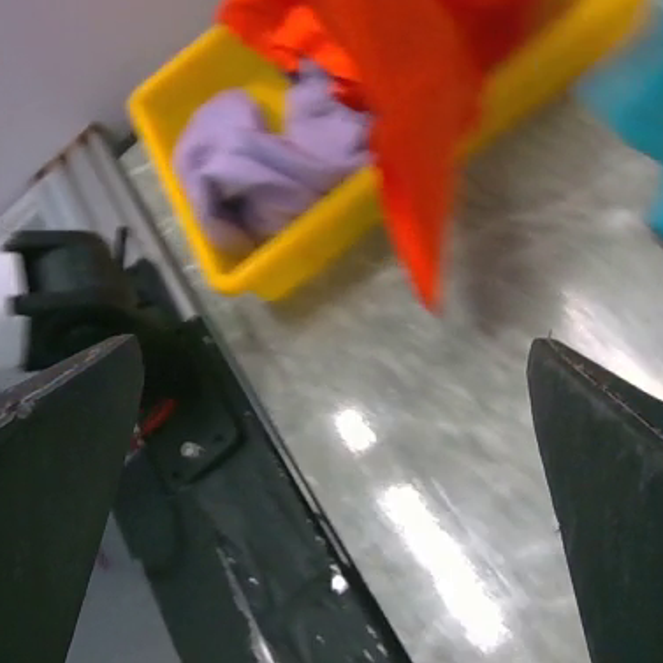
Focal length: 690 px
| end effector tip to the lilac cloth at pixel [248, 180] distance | 33.3 centimeters |
